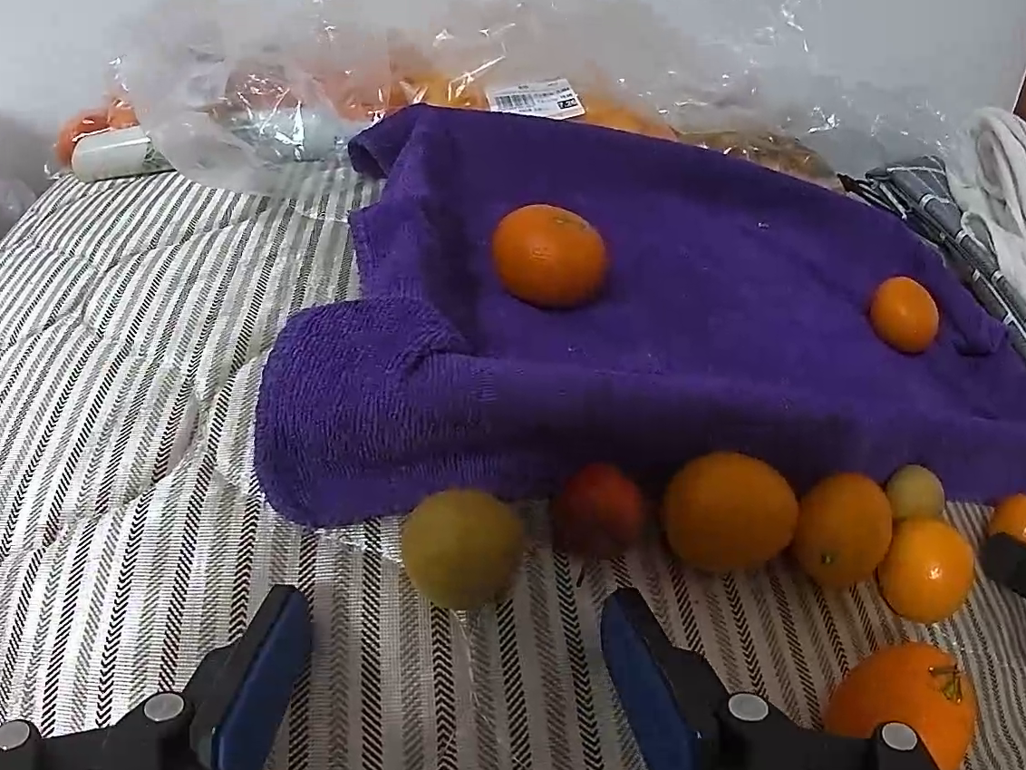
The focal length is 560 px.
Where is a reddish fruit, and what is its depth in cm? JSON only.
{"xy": [602, 507], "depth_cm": 12.8}
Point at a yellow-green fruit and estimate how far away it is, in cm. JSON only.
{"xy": [461, 548], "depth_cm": 11.5}
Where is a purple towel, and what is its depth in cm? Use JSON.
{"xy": [720, 387], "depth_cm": 13.0}
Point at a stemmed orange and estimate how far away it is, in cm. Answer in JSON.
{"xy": [903, 705], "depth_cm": 8.4}
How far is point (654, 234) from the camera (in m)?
0.244
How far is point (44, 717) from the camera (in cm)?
9.5
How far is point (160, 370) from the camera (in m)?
0.168
